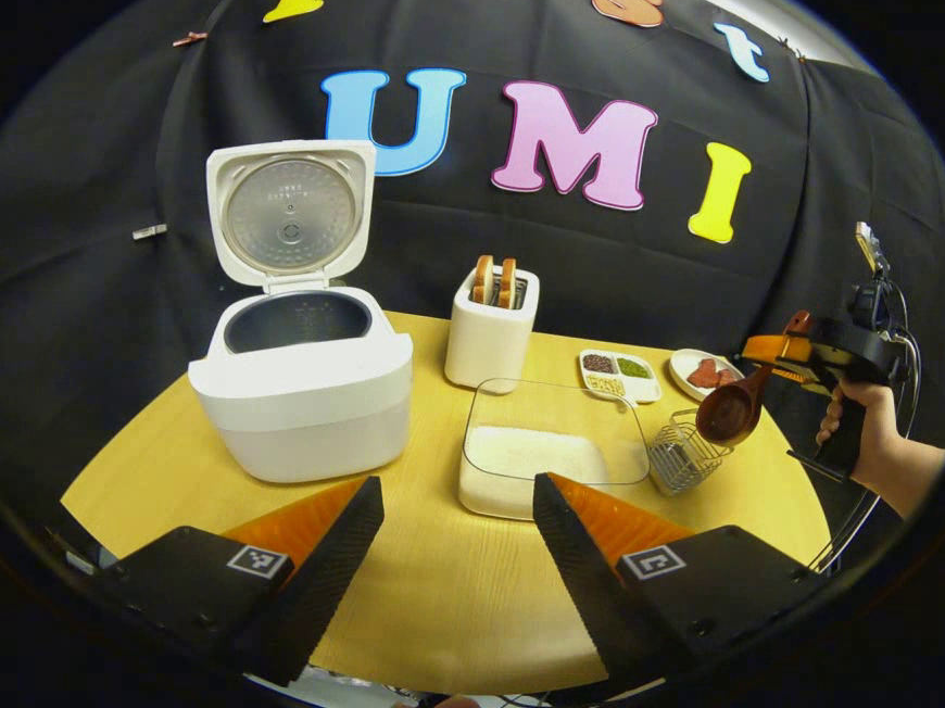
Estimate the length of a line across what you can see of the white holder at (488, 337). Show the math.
Physical span ~ 11.7 cm
Edge pixels: (451, 319), (530, 334)
Apparent span = sqrt((530 - 451)**2 + (334 - 319)**2) = 80 px
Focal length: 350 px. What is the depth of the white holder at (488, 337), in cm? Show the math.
Distance = focal length * physical span / apparent span = 350 * 11.7 / 80 = 51.2 cm
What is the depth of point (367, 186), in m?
0.450
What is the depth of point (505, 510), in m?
0.319
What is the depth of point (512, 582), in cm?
25.6
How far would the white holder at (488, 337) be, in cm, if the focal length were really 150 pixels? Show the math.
Distance = focal length * physical span / apparent span = 150 * 11.7 / 80 = 21.9 cm
